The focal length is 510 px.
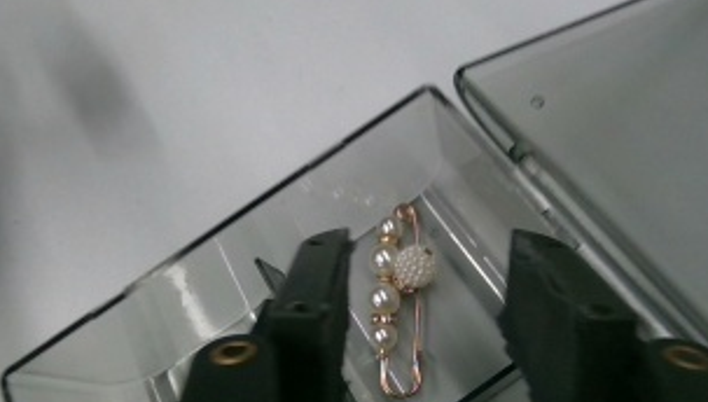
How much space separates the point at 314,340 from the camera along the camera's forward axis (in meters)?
0.07

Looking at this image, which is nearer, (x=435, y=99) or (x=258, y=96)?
(x=435, y=99)

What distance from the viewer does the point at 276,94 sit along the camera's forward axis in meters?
0.19

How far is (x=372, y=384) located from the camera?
0.14 metres

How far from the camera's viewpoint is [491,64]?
0.17m

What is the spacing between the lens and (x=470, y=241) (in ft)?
0.48

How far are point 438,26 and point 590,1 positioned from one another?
0.05 meters

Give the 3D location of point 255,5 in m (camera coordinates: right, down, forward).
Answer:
(-0.041, -0.081, 0.219)

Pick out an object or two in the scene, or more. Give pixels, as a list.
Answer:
- clear grey compartment box (174, 302)

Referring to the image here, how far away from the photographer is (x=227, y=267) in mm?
130

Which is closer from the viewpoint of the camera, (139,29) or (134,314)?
(134,314)

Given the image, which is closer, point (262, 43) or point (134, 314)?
point (134, 314)

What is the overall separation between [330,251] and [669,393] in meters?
0.06

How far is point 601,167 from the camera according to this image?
149mm

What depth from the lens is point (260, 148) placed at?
185 mm

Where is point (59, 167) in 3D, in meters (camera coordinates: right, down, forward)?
(-0.118, -0.013, 0.209)

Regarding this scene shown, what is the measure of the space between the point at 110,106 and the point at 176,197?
6.0 cm

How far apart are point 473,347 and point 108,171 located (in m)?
0.15
